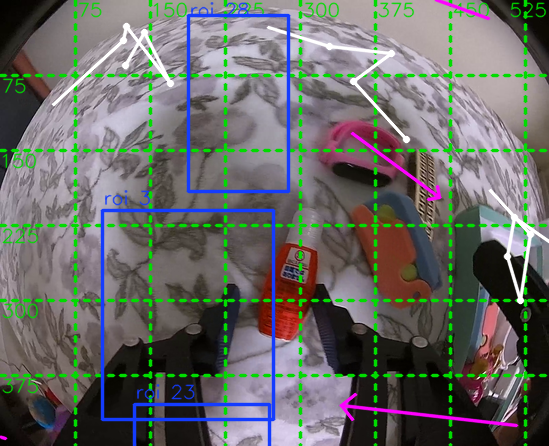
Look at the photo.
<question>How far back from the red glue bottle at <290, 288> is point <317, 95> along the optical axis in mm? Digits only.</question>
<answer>47</answer>
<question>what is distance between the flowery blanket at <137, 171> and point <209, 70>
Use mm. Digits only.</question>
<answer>128</answer>
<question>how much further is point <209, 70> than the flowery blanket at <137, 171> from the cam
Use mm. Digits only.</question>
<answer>22</answer>
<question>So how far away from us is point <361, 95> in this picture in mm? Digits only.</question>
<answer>153</answer>
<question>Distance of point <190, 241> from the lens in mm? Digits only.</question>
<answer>129</answer>
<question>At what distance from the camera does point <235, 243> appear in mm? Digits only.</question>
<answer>129</answer>
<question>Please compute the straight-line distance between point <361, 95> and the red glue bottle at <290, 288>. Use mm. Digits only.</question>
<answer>182</answer>
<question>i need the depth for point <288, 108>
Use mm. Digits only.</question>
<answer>148</answer>
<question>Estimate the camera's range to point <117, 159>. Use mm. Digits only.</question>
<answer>141</answer>
